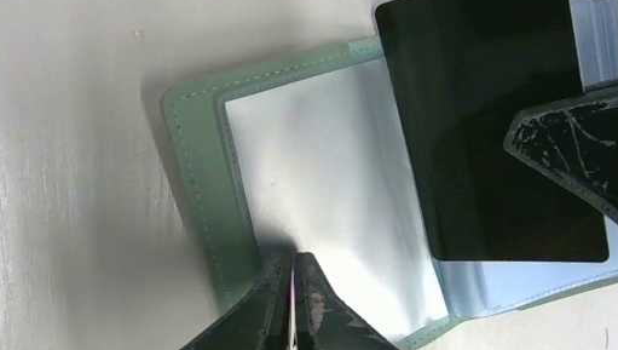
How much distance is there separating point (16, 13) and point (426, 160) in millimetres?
119

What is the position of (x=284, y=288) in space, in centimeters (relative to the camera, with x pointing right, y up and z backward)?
(-0.5, -2.5, -11.3)

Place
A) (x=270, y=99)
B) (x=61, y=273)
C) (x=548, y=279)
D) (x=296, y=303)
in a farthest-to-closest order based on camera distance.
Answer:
(x=548, y=279), (x=270, y=99), (x=61, y=273), (x=296, y=303)

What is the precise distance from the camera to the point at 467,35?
0.15 meters

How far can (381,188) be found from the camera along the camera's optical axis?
16.8 centimetres

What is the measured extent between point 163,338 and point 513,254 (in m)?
0.10

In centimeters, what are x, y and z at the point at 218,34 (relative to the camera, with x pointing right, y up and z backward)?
(-2.5, 3.8, -14.5)

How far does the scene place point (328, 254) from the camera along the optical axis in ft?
0.53

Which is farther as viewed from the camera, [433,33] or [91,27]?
[433,33]

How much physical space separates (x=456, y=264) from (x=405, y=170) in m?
0.04

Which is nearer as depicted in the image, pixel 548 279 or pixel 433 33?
pixel 433 33

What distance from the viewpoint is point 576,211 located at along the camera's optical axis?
5.66 inches

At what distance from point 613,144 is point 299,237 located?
0.09m

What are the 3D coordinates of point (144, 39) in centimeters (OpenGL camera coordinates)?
(-4.3, 3.5, -13.6)

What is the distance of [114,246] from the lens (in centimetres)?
13.5

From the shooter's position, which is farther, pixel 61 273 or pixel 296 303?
pixel 61 273

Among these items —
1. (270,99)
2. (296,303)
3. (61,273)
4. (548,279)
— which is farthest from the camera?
(548,279)

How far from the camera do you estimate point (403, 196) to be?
172 mm

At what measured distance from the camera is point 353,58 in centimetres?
16.2

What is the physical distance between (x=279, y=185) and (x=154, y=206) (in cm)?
3.6

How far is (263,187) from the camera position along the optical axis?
0.15 meters

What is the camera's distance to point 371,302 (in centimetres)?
16.9

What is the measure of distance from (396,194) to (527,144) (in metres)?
0.04
